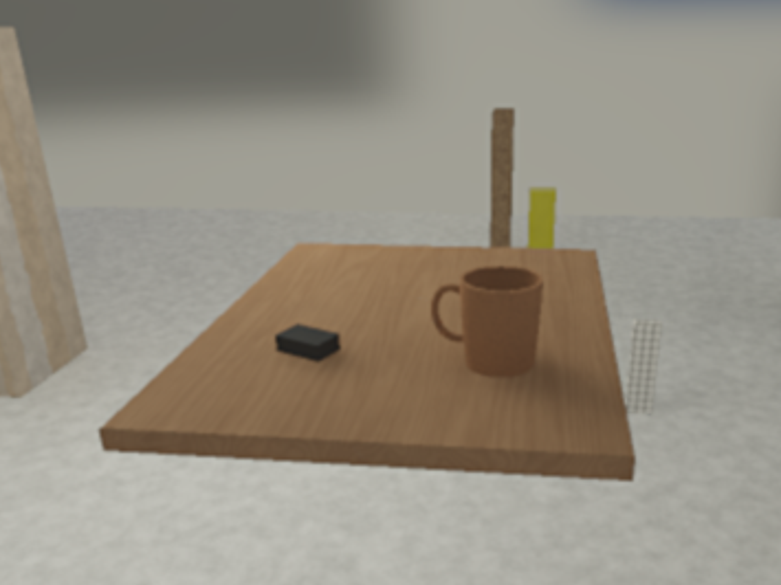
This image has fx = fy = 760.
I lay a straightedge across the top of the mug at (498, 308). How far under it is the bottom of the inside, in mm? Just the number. 103
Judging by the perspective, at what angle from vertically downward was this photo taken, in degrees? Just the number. 70
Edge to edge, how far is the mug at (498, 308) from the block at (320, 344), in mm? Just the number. 123
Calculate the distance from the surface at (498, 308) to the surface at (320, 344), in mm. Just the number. 235
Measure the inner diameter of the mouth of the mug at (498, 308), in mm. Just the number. 90
